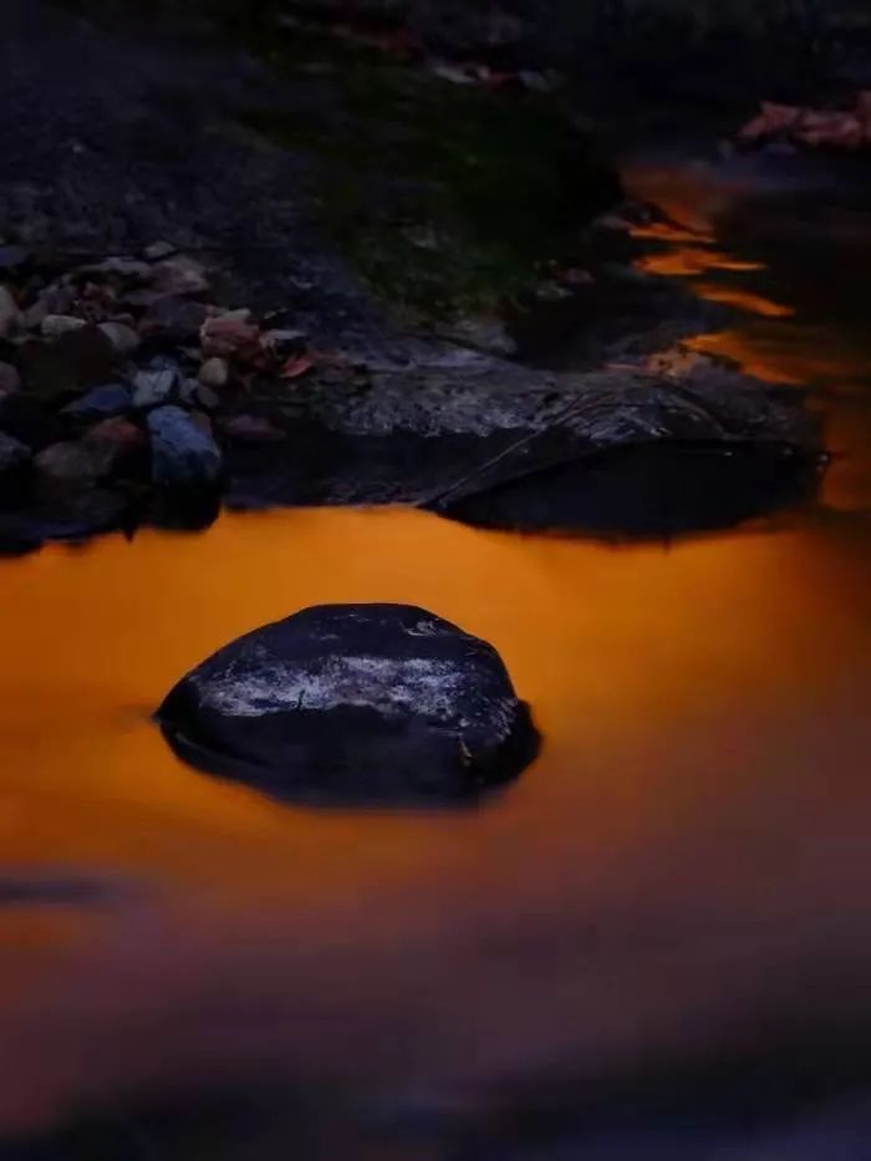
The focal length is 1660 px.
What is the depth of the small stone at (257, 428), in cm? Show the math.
Edge pixels: (224, 422), (284, 437)
True size ~ 13.6 cm
Size in the image = sqrt((284 - 224)**2 + (437 - 422)**2) = 62 px
Distance from the camera = focal length * true size / size in the image = 1660 * 13.6 / 62 = 364.1 cm
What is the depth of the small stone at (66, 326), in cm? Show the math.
Edge pixels: (40, 326), (87, 324)
True size ~ 11.0 cm
Size in the image = sqrt((87 - 40)**2 + (326 - 324)**2) = 47 px
Distance from the camera = focal length * true size / size in the image = 1660 * 11.0 / 47 = 388.5 cm
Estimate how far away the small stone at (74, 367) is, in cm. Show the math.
Edge pixels: (21, 376), (115, 351)
True size ~ 21.8 cm
Size in the image = sqrt((115 - 21)**2 + (376 - 351)**2) = 97 px
Distance from the camera = focal length * true size / size in the image = 1660 * 21.8 / 97 = 373.1 cm
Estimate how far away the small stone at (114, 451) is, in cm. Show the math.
Edge pixels: (81, 442), (147, 442)
True size ~ 13.3 cm
Size in the image = 147 - 81 = 66 px
Distance from the camera = focal length * true size / size in the image = 1660 * 13.3 / 66 = 334.5 cm
